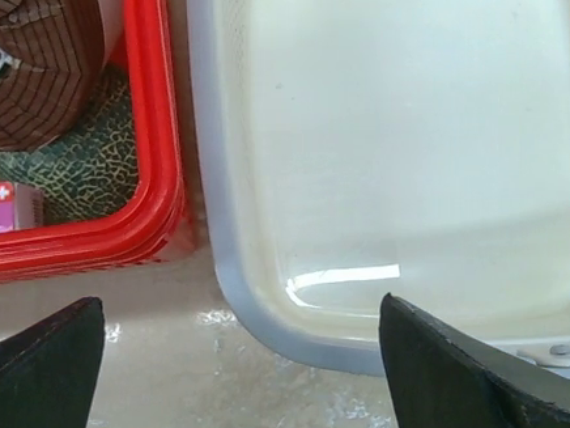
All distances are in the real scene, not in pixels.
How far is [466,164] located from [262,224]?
0.16 m

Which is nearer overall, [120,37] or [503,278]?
[120,37]

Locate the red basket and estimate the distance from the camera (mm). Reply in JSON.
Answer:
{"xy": [51, 245], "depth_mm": 150}

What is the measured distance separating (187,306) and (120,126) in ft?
0.50

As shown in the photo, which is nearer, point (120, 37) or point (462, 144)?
point (120, 37)

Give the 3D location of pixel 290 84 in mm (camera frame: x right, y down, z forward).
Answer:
(4, -100, 411)

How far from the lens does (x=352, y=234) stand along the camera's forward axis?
389 millimetres

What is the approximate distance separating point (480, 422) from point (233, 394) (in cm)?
30.7

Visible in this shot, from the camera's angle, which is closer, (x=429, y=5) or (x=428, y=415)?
(x=428, y=415)

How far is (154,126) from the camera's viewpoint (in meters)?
0.15

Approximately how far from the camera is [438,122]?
406mm

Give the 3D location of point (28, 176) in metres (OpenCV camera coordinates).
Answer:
(-0.146, -0.022, 0.282)

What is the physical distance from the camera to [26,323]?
1.239ft

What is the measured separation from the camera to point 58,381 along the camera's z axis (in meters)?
0.11

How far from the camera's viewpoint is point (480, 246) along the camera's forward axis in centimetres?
38.9

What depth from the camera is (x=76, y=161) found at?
0.928ft

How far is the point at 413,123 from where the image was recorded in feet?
1.33

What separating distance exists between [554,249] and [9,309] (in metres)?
0.41
